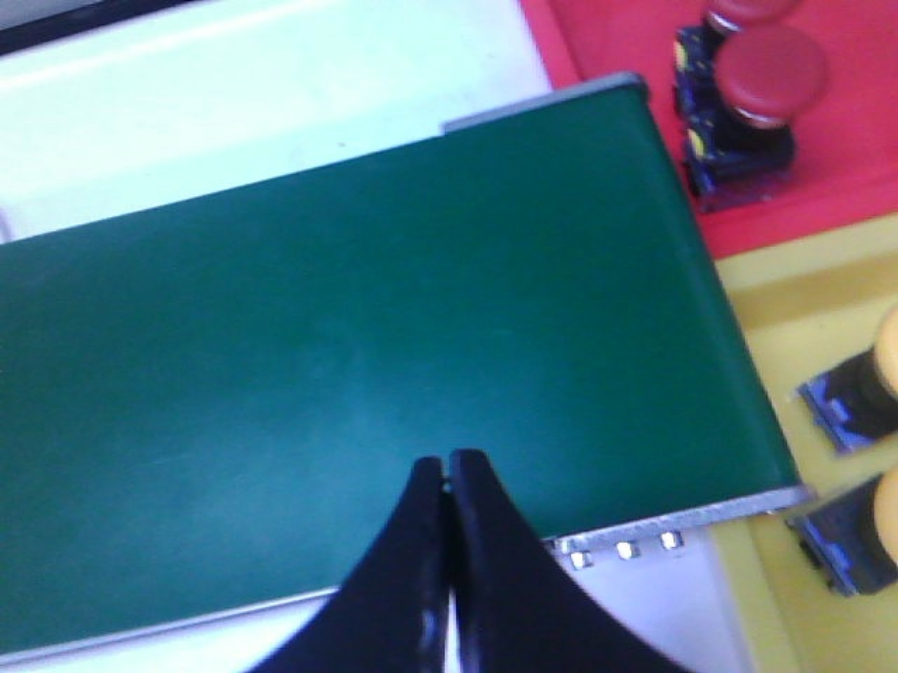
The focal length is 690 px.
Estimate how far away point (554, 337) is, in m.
0.231
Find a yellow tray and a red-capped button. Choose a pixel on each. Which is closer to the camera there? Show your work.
Yellow tray: at (811, 297), depth ~ 28.7 cm
Red-capped button: at (768, 66), depth ~ 25.0 cm
Depths: 25.0 < 28.7
Answer: red-capped button
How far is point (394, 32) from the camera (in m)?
0.372
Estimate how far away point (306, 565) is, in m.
0.214
